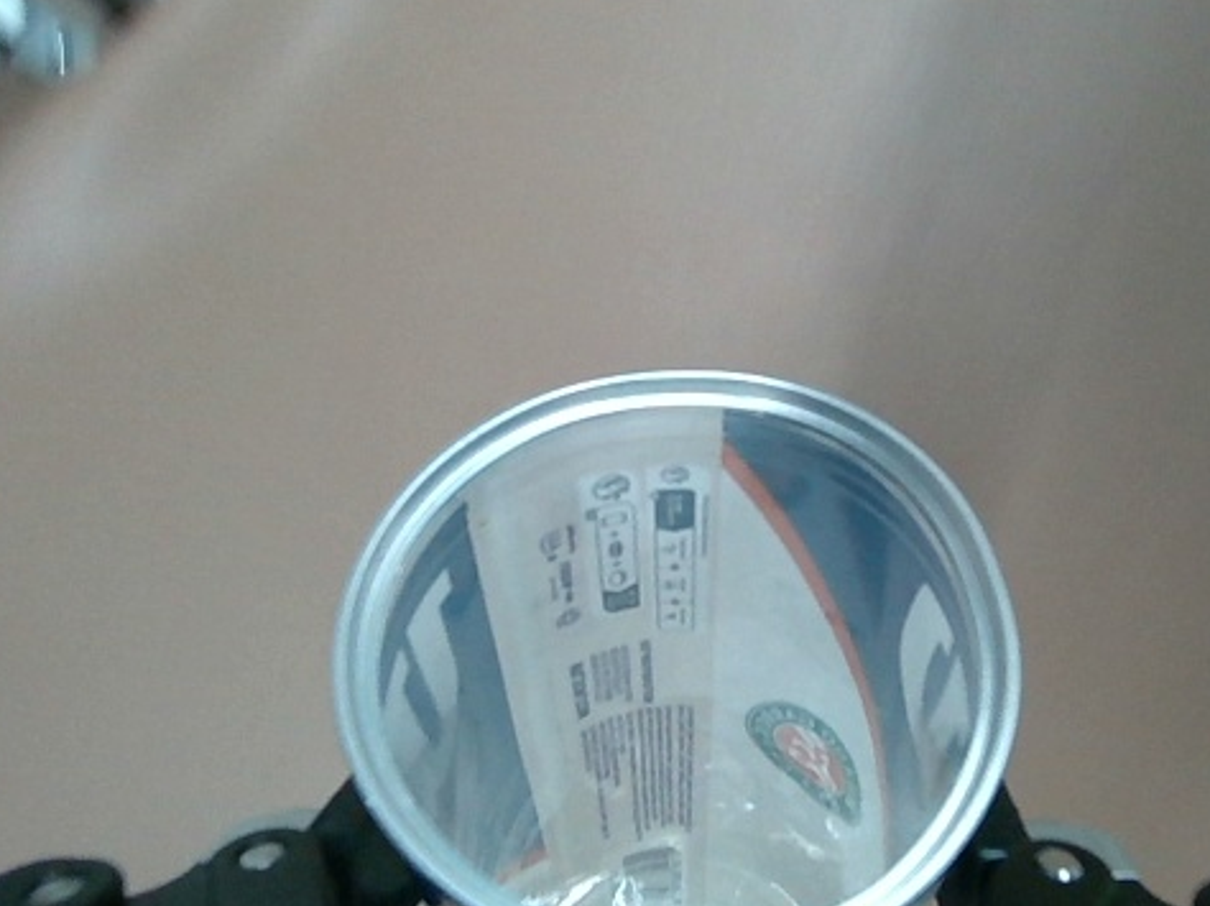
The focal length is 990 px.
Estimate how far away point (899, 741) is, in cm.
14.5
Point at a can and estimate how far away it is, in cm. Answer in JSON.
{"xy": [677, 654], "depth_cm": 16.2}
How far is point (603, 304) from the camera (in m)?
0.427
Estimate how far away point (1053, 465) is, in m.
0.430
